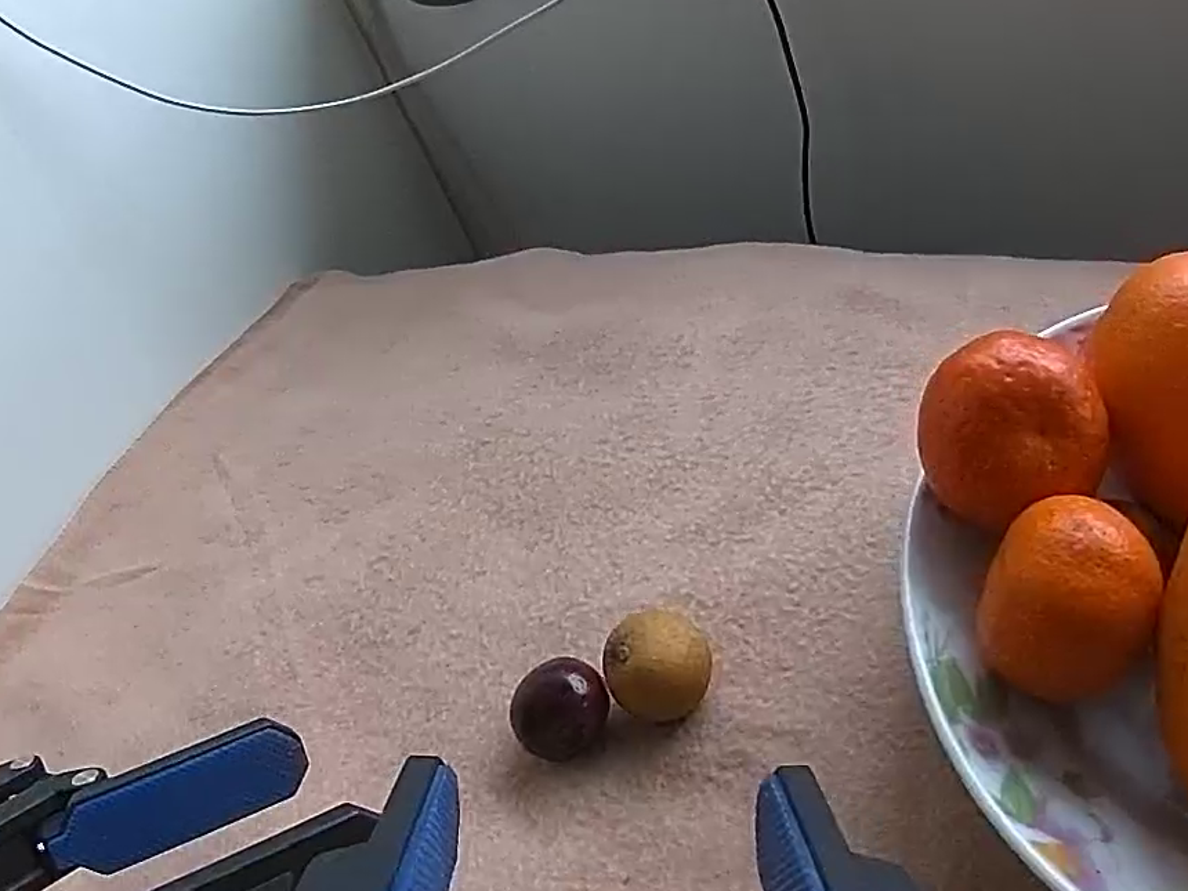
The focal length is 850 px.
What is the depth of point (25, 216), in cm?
31.4
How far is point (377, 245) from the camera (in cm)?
51.5
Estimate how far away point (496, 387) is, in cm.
31.4
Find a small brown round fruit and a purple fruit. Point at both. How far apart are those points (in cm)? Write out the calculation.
Small brown round fruit: pixel (658, 659), depth ≈ 18.5 cm
Purple fruit: pixel (558, 716), depth ≈ 19.3 cm
Offset across the image ≈ 2.6 cm
Depth offset = 19.3 − 18.5 = 0.8 cm
Distance = √(offset across the image² + depth offset²) = √(2.6² + 0.8²) = 2.7 cm
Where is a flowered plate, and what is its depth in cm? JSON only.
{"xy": [1079, 783], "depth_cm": 13.3}
